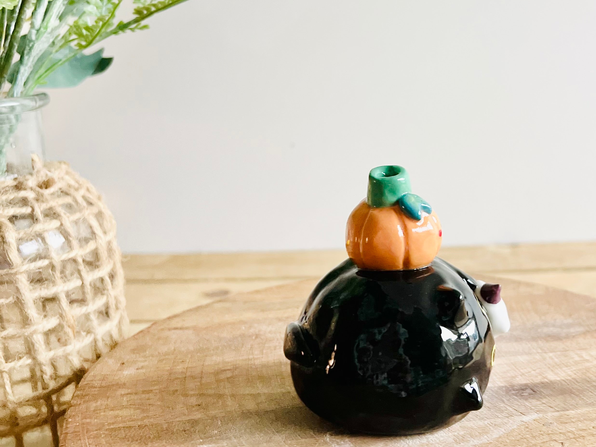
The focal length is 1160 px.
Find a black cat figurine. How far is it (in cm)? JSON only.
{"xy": [395, 323], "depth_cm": 38.8}
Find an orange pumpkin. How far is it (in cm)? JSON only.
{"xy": [391, 238], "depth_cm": 39.9}
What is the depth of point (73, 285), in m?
0.43
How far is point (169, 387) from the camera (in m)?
0.43
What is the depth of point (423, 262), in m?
0.41
